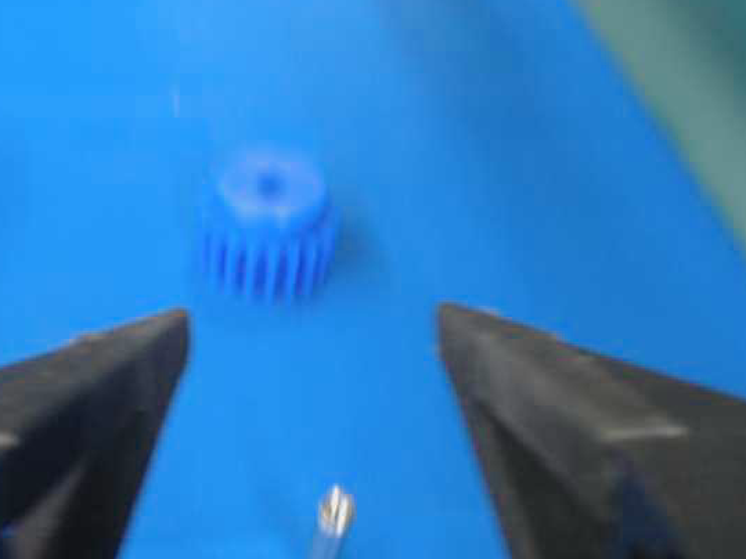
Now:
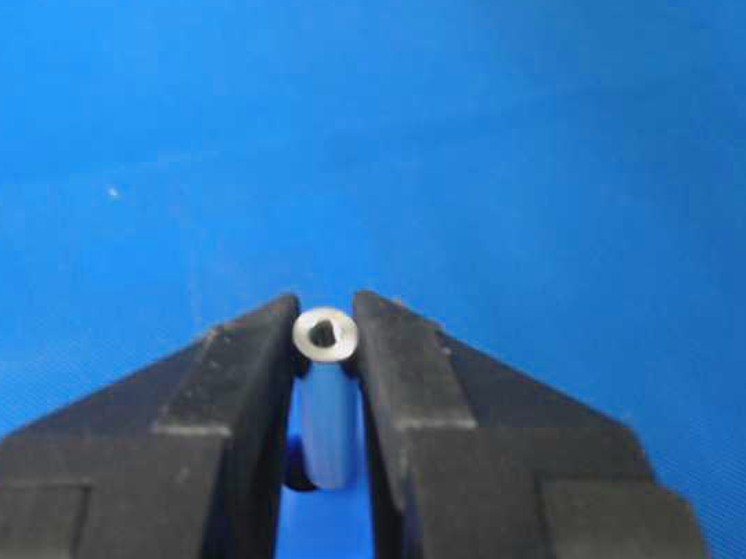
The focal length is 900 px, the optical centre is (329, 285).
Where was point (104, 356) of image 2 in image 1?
[188, 174]
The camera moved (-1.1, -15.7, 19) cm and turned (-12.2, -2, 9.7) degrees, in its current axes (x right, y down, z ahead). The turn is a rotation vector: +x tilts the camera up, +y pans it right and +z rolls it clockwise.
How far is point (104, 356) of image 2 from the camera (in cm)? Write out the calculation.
Match in image 1: (188, 174)
Lens distortion: small
Without the rotation = (188, 174) rotated by (12.2, 2, -9.7) degrees = (180, -2)
Parallax in y = -2 - 356 = -358 px
Pixels from centre = -2 - 285 = -287 px
Depth = (focal length * move down - pixels from centre * move ahead) / parallax = (900 * (-15.7) - (-287) * 19) / (-358) = (-14130 - (-5453)) / (-358) = -8677 / (-358) = 24.2 cm
